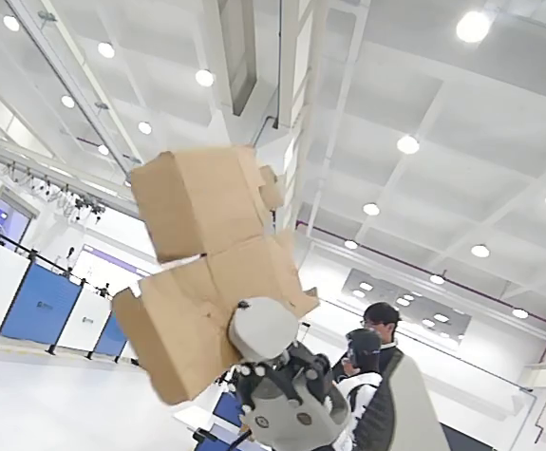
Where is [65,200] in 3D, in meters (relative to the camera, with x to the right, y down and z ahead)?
(-2.631, -0.396, 5.679)

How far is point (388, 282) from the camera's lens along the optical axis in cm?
755.7

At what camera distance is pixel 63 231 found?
18.535 feet

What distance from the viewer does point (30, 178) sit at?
5.56 m

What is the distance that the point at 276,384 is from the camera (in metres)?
0.34

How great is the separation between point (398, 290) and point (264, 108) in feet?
11.58

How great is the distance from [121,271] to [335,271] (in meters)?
3.40

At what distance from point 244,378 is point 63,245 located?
5.88 meters

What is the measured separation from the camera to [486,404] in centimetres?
675.8

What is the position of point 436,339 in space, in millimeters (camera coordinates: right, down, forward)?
(2365, 1670, 7212)

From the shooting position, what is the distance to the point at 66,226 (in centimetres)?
568.1

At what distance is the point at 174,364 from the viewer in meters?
0.24

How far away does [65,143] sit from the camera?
21.499ft

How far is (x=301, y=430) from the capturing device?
33.4 centimetres

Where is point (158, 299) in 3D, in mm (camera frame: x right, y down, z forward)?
(-61, 38, 243)
